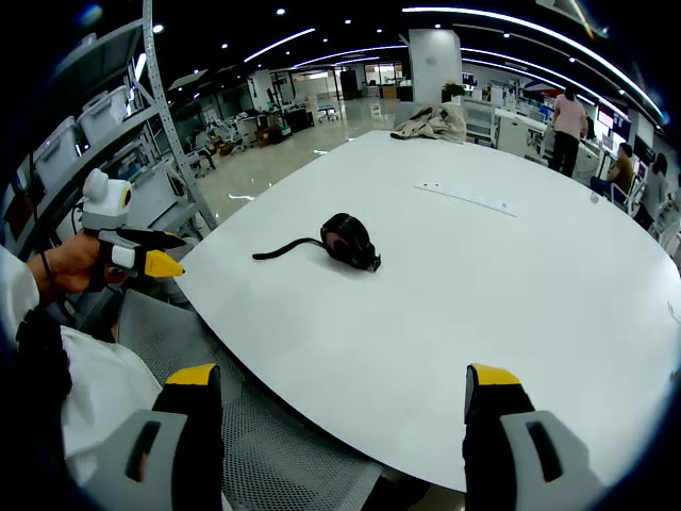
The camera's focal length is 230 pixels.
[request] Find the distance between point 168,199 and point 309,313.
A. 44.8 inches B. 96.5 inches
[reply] A. 44.8 inches
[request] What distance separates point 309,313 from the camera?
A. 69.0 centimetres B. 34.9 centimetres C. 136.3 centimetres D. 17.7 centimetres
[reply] B. 34.9 centimetres
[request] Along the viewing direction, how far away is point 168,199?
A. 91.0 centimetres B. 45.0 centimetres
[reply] A. 91.0 centimetres
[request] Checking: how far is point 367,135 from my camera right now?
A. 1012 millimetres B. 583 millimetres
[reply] A. 1012 millimetres
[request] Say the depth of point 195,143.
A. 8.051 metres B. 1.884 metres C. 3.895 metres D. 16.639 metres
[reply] C. 3.895 metres
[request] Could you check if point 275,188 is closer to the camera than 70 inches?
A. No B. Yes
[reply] B. Yes
